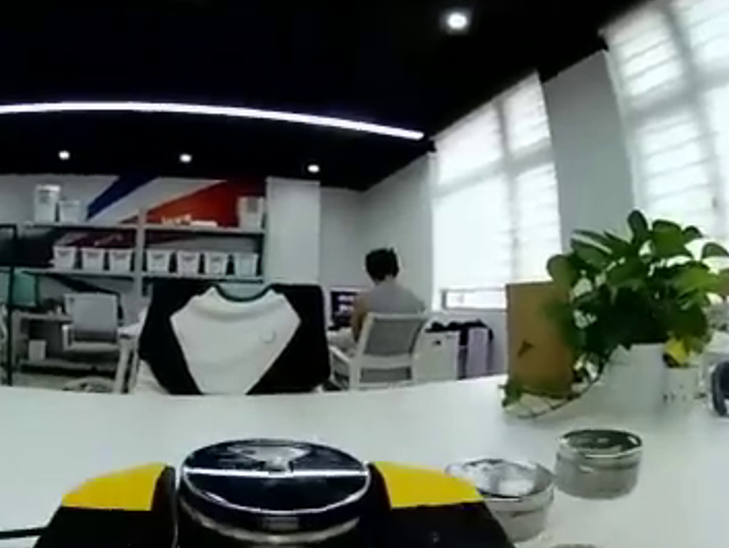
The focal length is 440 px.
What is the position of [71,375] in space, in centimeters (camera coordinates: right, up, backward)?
(-299.4, -108.0, -366.2)

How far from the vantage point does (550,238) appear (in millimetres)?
2924

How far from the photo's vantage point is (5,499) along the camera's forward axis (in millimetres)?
256

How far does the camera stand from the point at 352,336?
2723mm

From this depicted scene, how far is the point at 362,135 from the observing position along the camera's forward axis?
4873mm

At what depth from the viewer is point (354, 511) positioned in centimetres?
8.5

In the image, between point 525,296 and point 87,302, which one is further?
point 87,302

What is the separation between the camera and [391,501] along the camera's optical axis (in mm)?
85

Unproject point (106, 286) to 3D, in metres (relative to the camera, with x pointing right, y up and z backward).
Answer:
(-2.915, -0.142, -4.307)

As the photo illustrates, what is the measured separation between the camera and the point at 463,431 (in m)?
0.662

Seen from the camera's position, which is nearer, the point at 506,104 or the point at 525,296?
the point at 525,296

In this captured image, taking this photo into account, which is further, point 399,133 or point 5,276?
point 399,133

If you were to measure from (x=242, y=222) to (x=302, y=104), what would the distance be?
62.97 inches

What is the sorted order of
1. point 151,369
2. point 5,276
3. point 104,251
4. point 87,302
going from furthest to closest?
point 104,251 > point 87,302 > point 5,276 > point 151,369

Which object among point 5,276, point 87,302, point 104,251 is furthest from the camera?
point 104,251

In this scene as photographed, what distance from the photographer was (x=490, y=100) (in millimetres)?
3478

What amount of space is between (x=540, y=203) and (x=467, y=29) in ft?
4.618

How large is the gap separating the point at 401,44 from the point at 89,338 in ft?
12.822

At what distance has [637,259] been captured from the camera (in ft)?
2.247

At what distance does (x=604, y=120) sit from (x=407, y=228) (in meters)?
2.720

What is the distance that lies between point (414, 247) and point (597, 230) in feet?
7.958

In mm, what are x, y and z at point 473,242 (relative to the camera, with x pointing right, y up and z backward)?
(980, 270, -3771)

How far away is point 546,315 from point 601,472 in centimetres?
61.4
